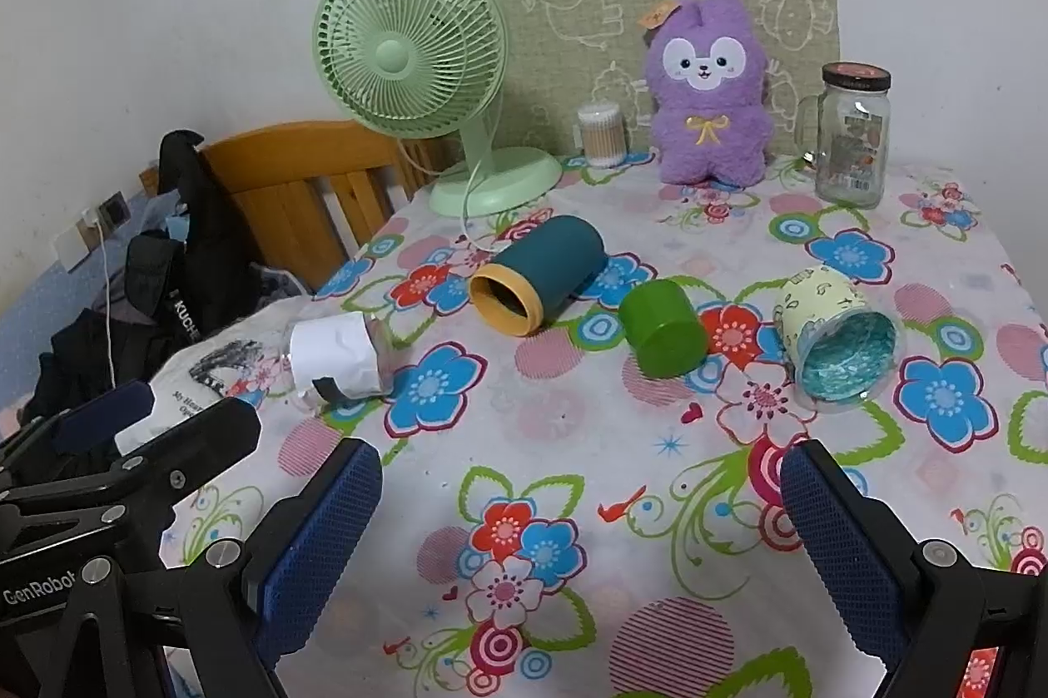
Depth comparison of the green fan located at [409, 27] and the green cup located at [664, 331]: the farther is the green fan.
The green cup located at [664, 331] has a width of 4.6 cm.
The object referred to as the green cup located at [664, 331] is roughly 6.7 cm long.
The distance from the camera to the purple plush located at [706, 57] comes out to 49.8 cm.
